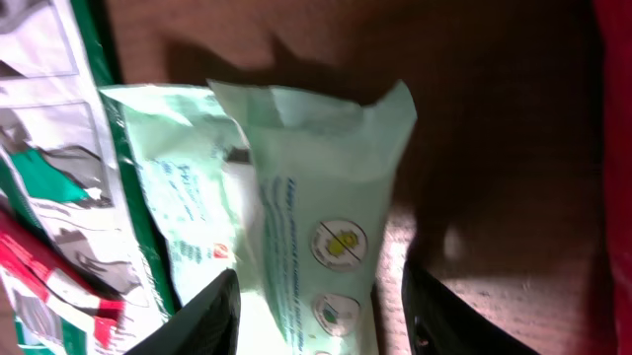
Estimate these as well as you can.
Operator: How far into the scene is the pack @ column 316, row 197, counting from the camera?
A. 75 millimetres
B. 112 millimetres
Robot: A
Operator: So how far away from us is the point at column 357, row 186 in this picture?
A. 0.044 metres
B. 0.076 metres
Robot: B
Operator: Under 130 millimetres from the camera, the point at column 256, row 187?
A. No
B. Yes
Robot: B
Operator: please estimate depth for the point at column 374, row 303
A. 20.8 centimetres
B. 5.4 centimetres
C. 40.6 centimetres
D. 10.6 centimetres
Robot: D
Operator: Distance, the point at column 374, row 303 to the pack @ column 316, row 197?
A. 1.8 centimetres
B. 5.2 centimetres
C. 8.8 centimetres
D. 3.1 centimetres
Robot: B
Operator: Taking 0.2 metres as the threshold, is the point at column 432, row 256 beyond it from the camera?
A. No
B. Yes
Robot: A
